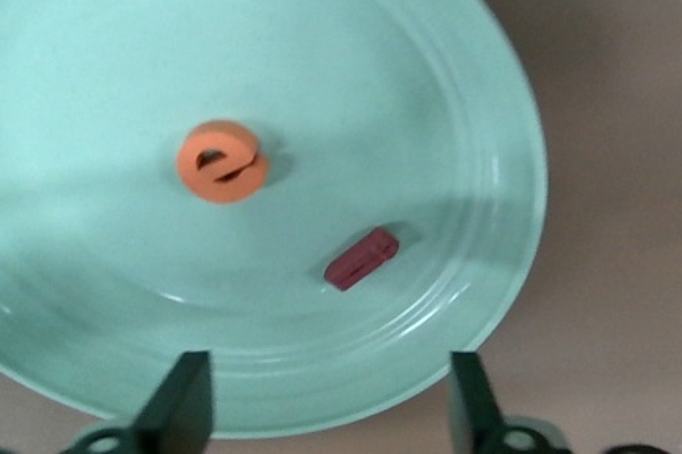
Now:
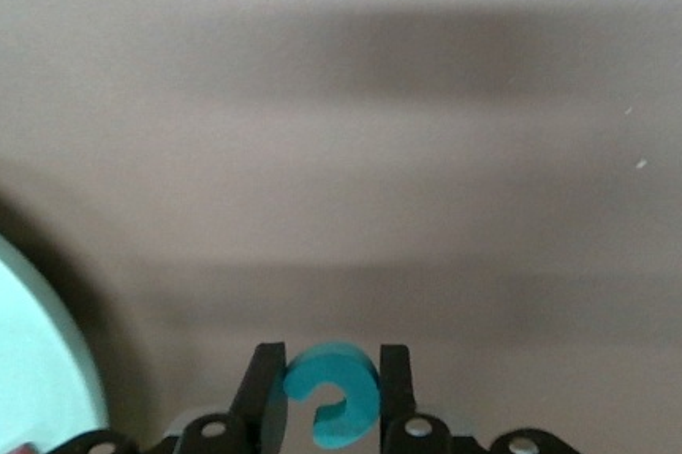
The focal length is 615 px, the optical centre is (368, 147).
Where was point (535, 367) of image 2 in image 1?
out of view
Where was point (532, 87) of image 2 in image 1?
out of view
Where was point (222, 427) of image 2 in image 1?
on the gripper
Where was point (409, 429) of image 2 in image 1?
on the gripper
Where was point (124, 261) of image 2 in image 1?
out of view
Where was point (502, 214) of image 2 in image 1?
out of view
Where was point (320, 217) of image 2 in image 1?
out of view
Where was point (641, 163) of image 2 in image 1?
out of view
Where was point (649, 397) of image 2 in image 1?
out of view
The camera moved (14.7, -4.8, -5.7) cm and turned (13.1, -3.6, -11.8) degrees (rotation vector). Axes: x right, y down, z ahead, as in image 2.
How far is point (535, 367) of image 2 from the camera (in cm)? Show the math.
Match in image 1: out of view, so can't triangulate
Depth ≈ 21.4 cm
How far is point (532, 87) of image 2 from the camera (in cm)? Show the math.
Match in image 1: out of view, so can't triangulate
Depth ≈ 18.9 cm
